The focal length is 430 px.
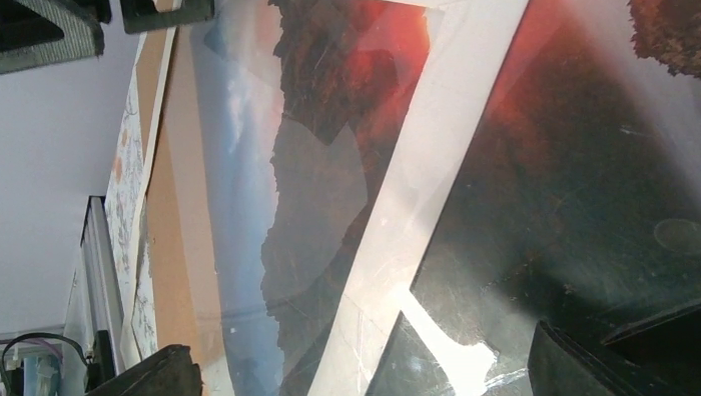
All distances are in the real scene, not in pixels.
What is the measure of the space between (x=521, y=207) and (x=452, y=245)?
0.022 metres

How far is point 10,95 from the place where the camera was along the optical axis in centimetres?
46.5

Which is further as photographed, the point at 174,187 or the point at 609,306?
the point at 174,187

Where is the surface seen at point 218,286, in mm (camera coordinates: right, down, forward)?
(-72, 48, 234)

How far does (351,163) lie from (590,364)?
0.099m

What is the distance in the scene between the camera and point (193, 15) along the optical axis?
0.260 meters

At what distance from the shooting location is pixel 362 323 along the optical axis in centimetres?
14.2

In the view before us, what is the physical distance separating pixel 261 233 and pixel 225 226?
1.66 inches

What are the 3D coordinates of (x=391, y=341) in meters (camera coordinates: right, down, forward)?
(0.013, 0.045, 0.131)

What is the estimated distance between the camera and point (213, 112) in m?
0.257

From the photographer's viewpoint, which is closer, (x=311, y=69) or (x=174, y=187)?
(x=311, y=69)

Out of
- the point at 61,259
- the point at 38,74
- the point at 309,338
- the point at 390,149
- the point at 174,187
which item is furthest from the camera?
the point at 61,259

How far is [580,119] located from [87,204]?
650mm

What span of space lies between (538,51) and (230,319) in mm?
186

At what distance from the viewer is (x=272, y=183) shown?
19.5cm

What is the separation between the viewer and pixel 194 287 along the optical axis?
0.860 feet

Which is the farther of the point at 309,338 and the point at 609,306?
the point at 309,338

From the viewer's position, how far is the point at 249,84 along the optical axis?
0.722 feet

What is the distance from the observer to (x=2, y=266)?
59.8cm

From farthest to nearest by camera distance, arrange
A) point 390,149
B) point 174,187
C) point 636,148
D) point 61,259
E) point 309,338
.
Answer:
point 61,259 → point 174,187 → point 309,338 → point 390,149 → point 636,148

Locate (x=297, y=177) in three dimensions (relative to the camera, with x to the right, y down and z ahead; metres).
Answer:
(-0.021, -0.008, 0.178)

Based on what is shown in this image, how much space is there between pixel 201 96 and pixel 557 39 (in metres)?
0.228

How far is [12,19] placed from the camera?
215 mm
